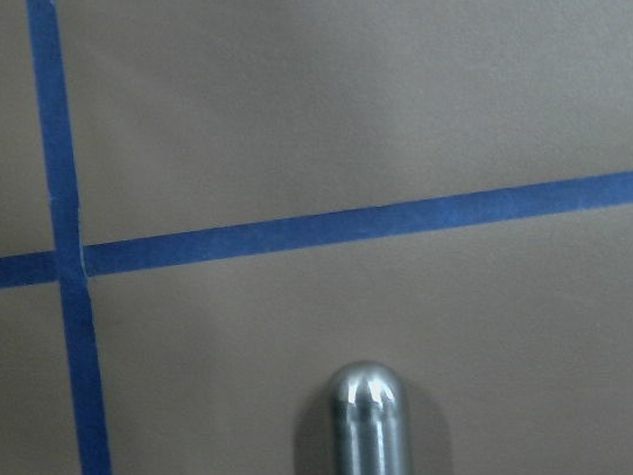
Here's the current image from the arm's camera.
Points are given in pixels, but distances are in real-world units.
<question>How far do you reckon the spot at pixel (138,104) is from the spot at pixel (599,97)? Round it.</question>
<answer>14 cm</answer>
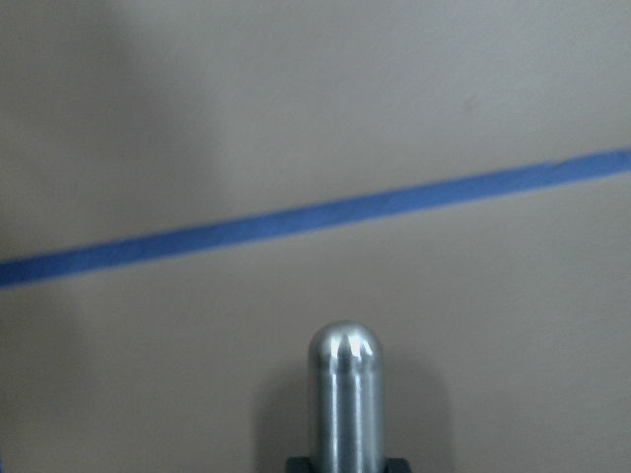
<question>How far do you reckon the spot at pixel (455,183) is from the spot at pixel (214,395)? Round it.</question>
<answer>12 cm</answer>
